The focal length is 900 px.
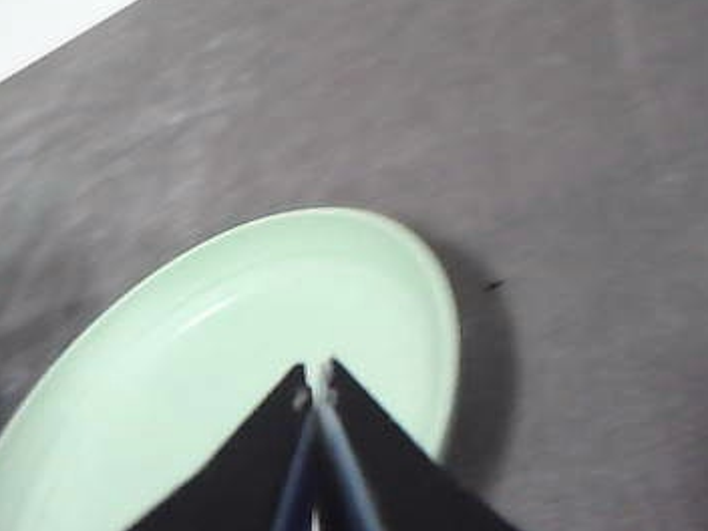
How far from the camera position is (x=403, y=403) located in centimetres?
28.5

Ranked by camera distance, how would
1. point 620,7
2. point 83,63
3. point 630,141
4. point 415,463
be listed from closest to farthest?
point 415,463
point 630,141
point 620,7
point 83,63

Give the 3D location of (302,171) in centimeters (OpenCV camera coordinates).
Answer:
(-2.4, -4.4, 42.7)

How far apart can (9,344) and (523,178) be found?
281mm

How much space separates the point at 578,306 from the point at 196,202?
9.48 inches

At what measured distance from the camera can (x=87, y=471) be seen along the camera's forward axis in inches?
13.66

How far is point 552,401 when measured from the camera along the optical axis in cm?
26.4

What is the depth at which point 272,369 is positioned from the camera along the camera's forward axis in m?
0.333

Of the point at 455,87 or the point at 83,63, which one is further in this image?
the point at 83,63

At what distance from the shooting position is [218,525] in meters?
0.085

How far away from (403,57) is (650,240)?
0.205m

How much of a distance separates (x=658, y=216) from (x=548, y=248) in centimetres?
3.6

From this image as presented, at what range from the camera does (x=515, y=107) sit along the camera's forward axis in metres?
0.371

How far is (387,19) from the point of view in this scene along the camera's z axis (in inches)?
19.37

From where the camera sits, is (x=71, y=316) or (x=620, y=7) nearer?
(x=620, y=7)

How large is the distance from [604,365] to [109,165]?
0.383 meters

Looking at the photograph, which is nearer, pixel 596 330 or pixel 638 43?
pixel 596 330

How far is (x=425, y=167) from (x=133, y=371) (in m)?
0.146

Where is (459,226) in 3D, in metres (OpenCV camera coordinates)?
(0.039, -0.015, 0.338)

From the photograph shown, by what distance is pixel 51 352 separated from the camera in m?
0.436

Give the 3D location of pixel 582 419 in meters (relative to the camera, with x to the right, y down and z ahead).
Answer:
(0.062, 0.042, 0.255)

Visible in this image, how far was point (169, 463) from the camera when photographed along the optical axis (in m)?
0.329

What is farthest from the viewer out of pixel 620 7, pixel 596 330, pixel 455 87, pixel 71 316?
pixel 71 316
